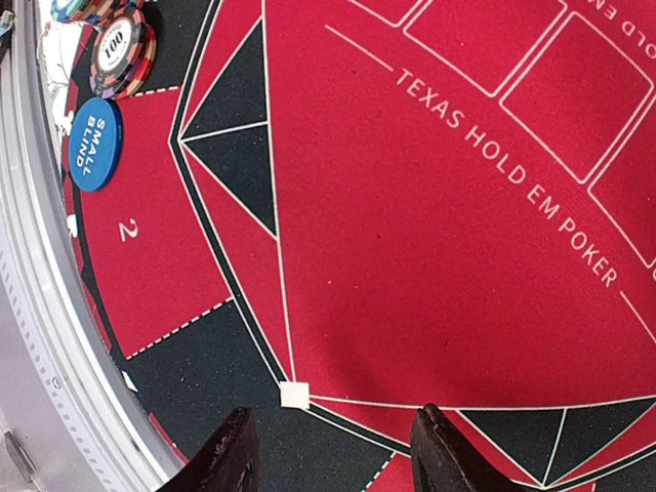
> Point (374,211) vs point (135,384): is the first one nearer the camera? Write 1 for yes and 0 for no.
1
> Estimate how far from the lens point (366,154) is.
0.104 m
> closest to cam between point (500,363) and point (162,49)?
point (500,363)
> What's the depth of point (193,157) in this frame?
0.126 m
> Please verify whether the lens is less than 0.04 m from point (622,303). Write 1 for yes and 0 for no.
0
